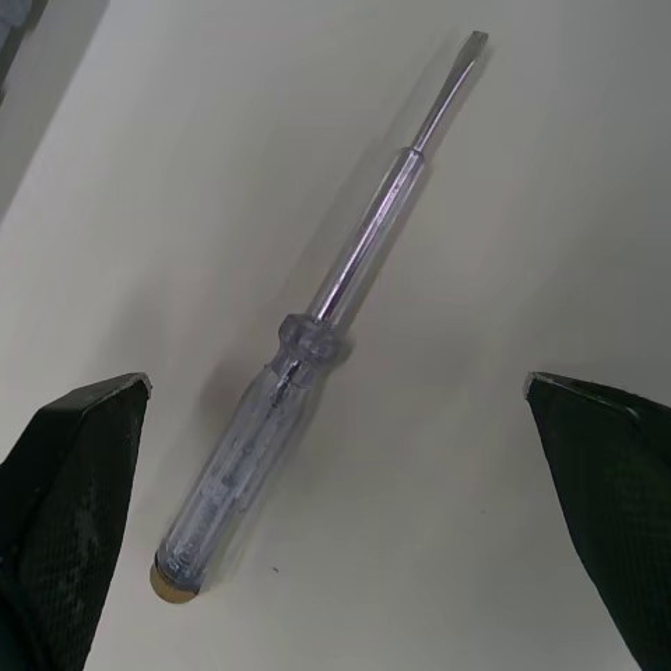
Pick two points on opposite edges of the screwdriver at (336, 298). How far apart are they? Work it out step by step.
Actual size ≈ 13.1 cm
Opposite edges: (169, 600), (484, 33)
Size in the image = √((484 - 169)² + (600 - 33)²) = 649 px
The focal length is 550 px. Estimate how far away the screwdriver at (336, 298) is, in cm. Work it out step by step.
Depth = focal length × actual size / size in the image = 550 × 13.1 / 649 = 11.1 cm
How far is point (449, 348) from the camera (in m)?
0.111
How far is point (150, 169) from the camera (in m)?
0.119
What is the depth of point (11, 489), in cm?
6.1
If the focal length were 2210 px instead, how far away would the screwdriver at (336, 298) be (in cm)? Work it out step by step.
Depth = focal length × actual size / size in the image = 2210 × 13.1 / 649 = 44.6 cm
